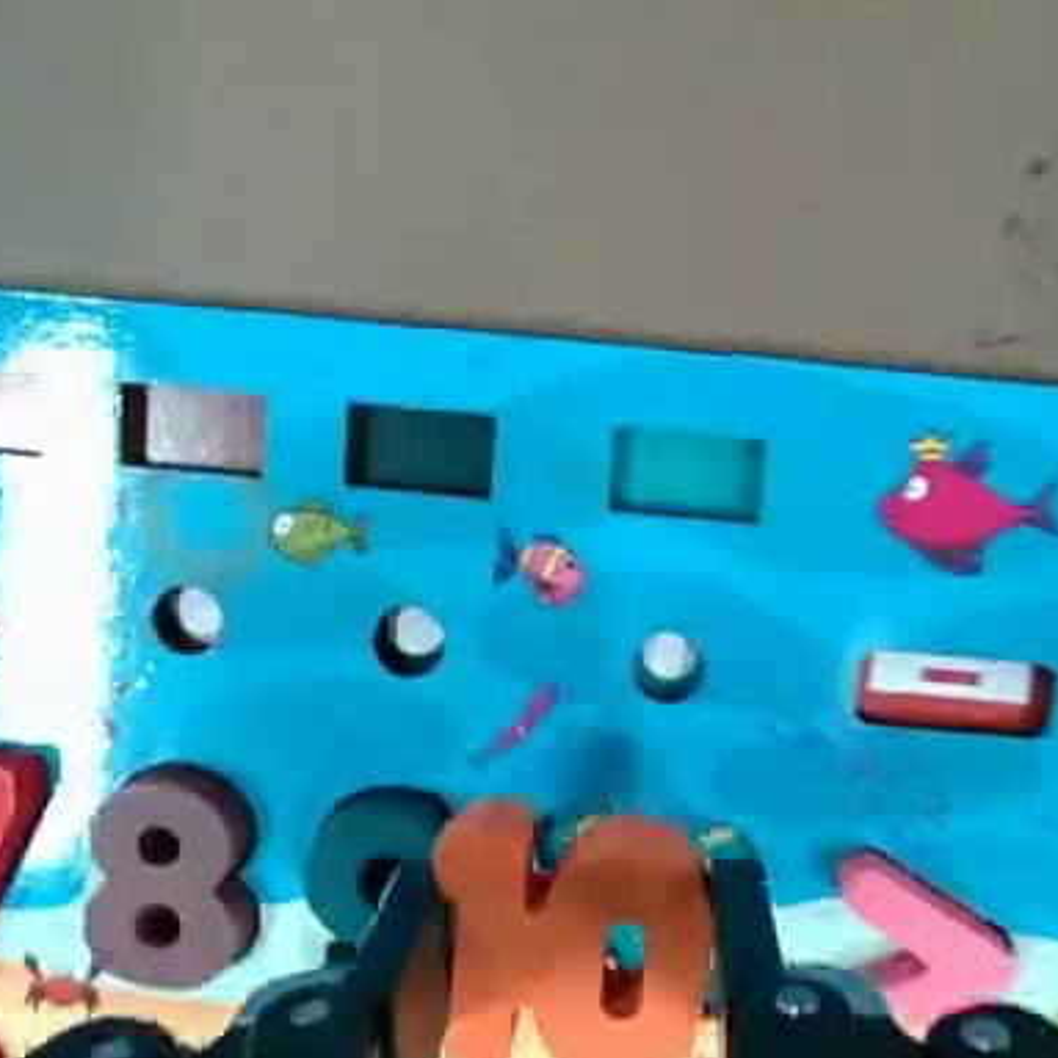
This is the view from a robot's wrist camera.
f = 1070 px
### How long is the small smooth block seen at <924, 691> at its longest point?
3.4 centimetres

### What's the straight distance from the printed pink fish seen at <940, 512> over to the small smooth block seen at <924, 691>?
3.1 centimetres

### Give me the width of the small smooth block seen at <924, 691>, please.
1.3 centimetres

